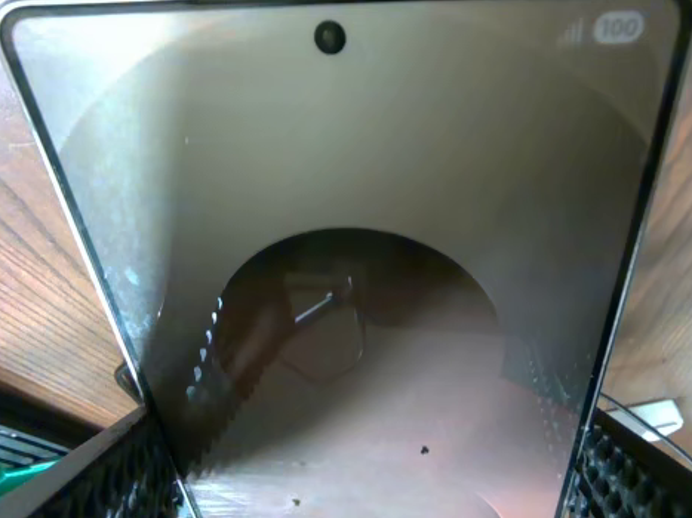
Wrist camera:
How long would a straight line from the spot at [317, 67] to the spot at [646, 493] be? In mm, please. 80
How far is the spot at [230, 301] from me, looking through this camera? In mm, please. 81
Would you say the spot at [184, 329] sits under 200 mm away from the camera? yes
Which is closer: the spot at [317, 67], the spot at [537, 472]? spot at [317, 67]
what depth is the spot at [674, 199] at
In mm, please. 227
